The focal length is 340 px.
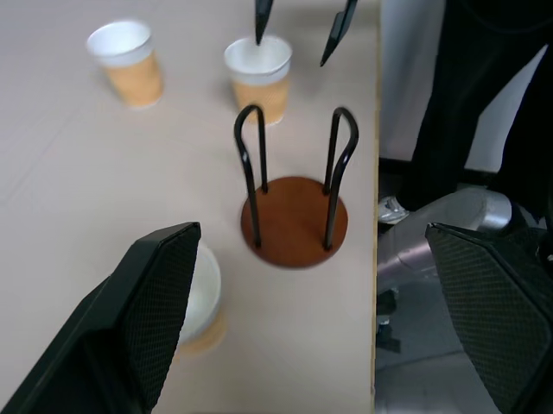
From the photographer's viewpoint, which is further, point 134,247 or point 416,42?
point 416,42

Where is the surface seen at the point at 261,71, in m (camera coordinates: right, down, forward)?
(-0.016, -0.145, 0.358)

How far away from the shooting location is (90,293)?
6.6 centimetres

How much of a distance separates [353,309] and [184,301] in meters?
0.226

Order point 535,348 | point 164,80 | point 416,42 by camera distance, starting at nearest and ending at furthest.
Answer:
point 535,348
point 164,80
point 416,42

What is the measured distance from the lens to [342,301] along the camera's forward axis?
0.291 m

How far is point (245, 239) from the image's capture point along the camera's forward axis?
322 mm

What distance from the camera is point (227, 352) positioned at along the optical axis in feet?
0.885

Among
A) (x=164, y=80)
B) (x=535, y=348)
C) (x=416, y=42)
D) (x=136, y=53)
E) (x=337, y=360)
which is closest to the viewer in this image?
(x=535, y=348)

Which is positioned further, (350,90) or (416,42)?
(416,42)

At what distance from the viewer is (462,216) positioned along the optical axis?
1.524ft

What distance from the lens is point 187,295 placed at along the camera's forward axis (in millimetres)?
93

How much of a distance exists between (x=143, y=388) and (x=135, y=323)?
15 millimetres

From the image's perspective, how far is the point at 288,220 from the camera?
1.083 feet

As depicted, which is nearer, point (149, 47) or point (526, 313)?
point (526, 313)

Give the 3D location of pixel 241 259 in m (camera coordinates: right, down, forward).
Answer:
(-0.032, 0.047, 0.316)

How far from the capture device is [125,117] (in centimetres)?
43.0

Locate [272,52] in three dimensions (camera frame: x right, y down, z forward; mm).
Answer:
(-4, -172, 371)

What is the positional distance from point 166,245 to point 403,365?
0.463 metres

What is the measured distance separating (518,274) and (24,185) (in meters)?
0.453

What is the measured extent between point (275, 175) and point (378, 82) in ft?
0.657

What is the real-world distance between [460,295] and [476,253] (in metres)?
0.014

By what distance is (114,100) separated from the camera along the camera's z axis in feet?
1.476
